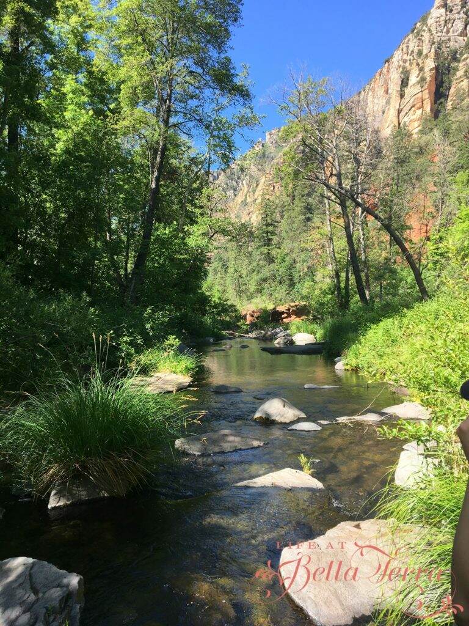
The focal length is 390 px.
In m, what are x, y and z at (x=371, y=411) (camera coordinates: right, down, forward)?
(2.77, 1.99, 7.96)

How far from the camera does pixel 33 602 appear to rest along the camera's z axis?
93.4 inches

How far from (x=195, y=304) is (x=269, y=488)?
59.9ft

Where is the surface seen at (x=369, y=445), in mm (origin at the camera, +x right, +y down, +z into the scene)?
(2064, 2027, 6043)

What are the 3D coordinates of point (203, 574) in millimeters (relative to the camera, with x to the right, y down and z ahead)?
(-257, 2142, 3227)

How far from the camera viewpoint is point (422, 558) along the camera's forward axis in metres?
2.37

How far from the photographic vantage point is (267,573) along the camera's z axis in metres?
3.22

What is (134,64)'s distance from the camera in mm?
14633

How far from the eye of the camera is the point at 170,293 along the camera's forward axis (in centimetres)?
1745

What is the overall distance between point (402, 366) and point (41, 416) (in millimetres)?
4438

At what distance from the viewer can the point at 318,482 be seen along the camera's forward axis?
4863 mm

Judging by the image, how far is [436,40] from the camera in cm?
7350

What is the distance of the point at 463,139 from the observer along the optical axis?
39500mm

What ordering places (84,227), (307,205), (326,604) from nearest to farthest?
(326,604), (84,227), (307,205)

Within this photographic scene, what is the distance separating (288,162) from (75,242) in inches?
448

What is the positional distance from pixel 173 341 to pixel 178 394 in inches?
145

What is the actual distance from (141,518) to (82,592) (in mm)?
1436

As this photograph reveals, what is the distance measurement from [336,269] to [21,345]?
65.1 feet

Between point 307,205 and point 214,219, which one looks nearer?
point 214,219

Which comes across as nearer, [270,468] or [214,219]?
[270,468]

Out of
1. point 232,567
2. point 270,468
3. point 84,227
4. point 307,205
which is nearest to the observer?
point 232,567

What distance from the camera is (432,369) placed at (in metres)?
4.14
